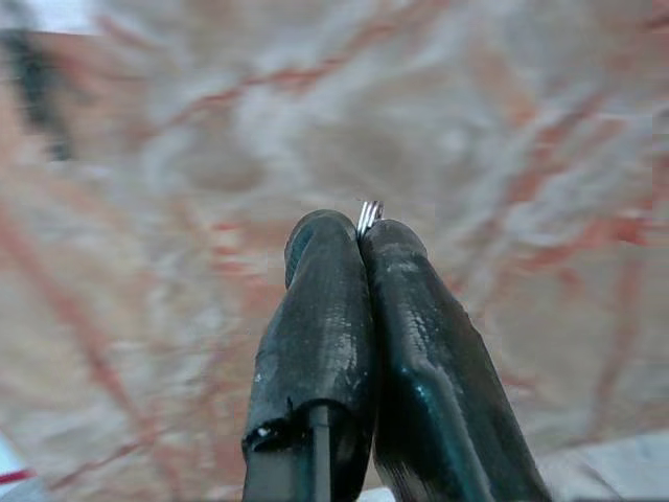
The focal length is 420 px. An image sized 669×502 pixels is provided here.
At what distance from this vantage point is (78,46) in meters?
0.267

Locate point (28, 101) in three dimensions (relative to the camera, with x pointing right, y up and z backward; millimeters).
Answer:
(-203, 95, -280)

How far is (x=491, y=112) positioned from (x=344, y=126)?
116mm

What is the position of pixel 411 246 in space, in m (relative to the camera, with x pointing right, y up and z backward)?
(0.015, 0.000, -0.079)

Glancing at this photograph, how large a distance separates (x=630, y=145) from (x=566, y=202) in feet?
0.217

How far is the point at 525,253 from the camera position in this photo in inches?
15.51

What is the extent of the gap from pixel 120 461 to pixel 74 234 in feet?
0.994

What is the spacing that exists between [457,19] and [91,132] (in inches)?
10.57

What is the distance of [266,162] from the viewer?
0.323m

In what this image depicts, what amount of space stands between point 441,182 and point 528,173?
0.247 ft

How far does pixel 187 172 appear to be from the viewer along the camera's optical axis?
1.049ft

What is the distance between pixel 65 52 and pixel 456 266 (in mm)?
346

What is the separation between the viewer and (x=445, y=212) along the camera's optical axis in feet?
1.191

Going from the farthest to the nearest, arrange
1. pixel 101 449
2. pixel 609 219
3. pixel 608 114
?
1. pixel 101 449
2. pixel 609 219
3. pixel 608 114

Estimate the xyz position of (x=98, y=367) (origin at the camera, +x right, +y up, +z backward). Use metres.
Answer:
(-0.229, -0.122, -0.408)

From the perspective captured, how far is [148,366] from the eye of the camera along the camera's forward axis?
414mm

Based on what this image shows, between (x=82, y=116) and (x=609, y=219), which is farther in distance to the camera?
(x=609, y=219)

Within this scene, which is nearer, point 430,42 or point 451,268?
point 430,42

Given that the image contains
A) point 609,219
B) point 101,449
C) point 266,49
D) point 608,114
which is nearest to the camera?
point 266,49

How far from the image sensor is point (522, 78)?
312 mm

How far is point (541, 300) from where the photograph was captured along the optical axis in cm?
42.7

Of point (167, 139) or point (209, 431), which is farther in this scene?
point (209, 431)

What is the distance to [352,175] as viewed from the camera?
337mm
